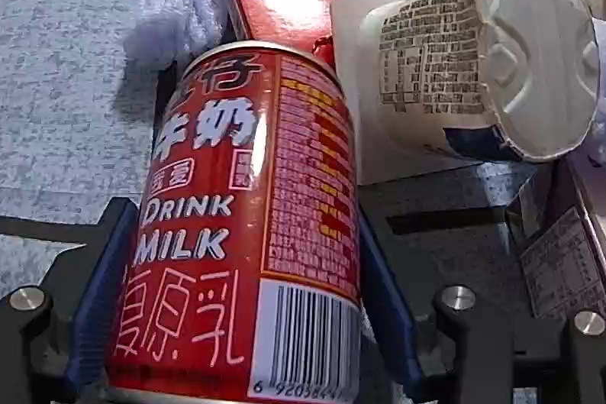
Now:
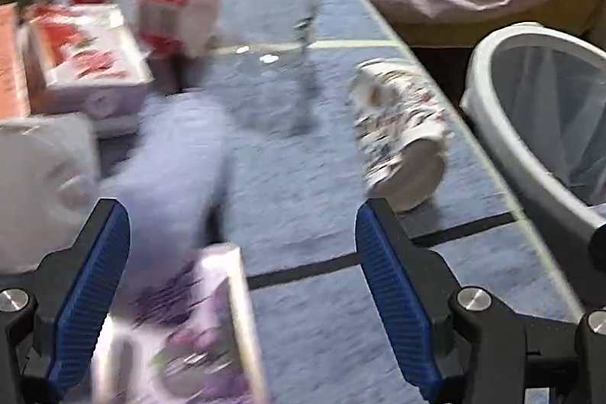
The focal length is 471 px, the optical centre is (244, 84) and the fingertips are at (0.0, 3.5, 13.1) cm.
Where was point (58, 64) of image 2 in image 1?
out of view
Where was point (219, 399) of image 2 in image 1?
out of view
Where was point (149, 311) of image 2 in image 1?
out of view
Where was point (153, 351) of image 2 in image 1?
out of view
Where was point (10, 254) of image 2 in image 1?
[545, 134]
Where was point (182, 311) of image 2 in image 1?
out of view
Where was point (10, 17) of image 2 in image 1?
out of view
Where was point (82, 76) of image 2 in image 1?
out of view
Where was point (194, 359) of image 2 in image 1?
out of view
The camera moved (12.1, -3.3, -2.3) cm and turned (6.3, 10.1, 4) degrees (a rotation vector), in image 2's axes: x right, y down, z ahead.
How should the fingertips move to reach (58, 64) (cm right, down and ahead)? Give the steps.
In image 1: out of view, so can't triangulate
Depth ≈ 20.5 cm
Right of the camera ≈ -8.6 cm
Down from the camera ≈ -0.9 cm
Offset = (right, down, depth) - fingertips = (-8.6, -0.9, 20.5) - (0.0, 3.5, 13.1) = (-8.6, -4.4, 7.4) cm
Is that point where the fingertips would close? no
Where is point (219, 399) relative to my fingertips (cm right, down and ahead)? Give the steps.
In image 1: out of view, so can't triangulate
Depth ≈ 11.2 cm
Right of the camera ≈ -0.7 cm
Down from the camera ≈ 8.9 cm
Offset = (right, down, depth) - fingertips = (-0.7, 8.9, 11.2) - (0.0, 3.5, 13.1) = (-0.7, 5.4, -1.9) cm
Is that point where the fingertips would close? no
